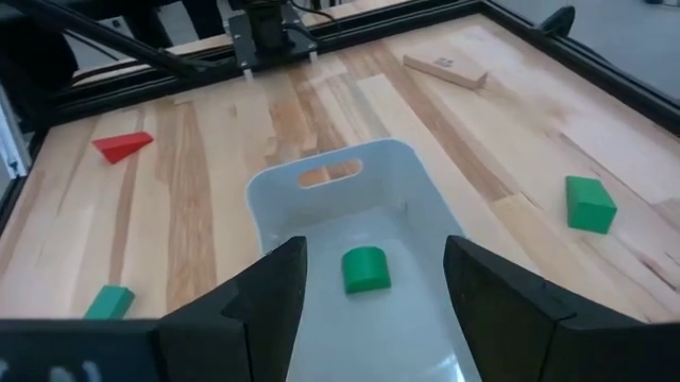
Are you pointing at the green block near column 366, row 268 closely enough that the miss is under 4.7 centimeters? no
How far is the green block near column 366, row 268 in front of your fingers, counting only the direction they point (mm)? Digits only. 139
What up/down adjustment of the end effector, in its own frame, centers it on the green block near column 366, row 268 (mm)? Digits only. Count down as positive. 97
